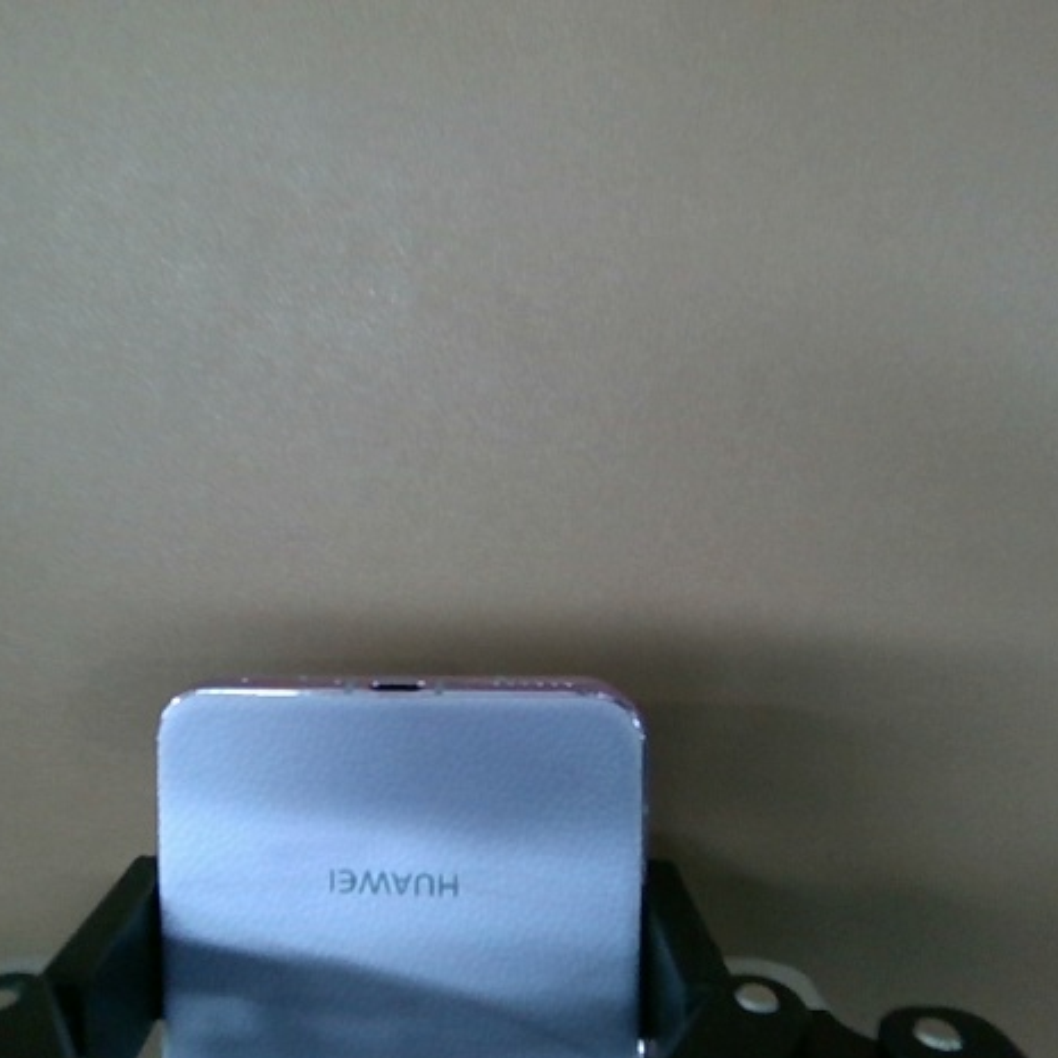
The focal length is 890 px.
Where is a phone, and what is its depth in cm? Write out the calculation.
Location: (403, 858)
Opposite edges: (160, 885), (640, 885)
Apparent span = 640 - 160 = 480 px
Physical span ≈ 7.2 cm
Distance from the camera = focal length * physical span / apparent span = 890 * 7.2 / 480 = 13.3 cm
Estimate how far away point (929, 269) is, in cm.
16.6
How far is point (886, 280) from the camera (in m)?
0.167
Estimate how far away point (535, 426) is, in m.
0.169
